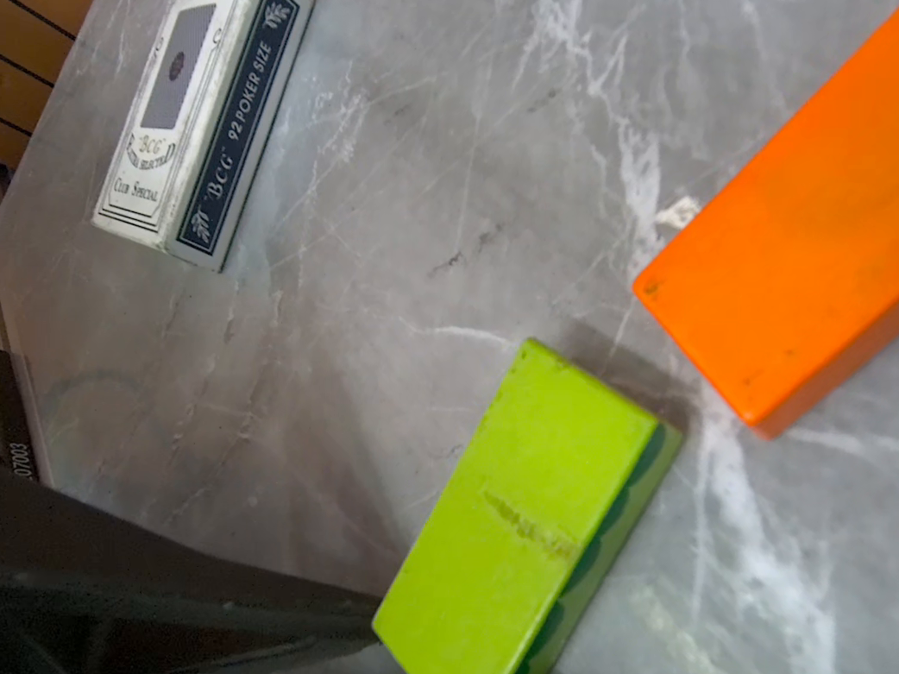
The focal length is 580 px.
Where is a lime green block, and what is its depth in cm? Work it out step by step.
Position in the image: (564, 462)
Endpoints: (436, 506), (591, 595)
Apparent span = sqrt((591 - 436)^2 + (595 - 506)^2) = 179 px
Physical span: about 3.0 cm
Distance = focal length * physical span / apparent span = 580 * 3.0 / 179 = 9.7 cm
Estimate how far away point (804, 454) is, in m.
0.086
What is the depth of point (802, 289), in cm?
7.7
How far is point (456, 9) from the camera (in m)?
0.151
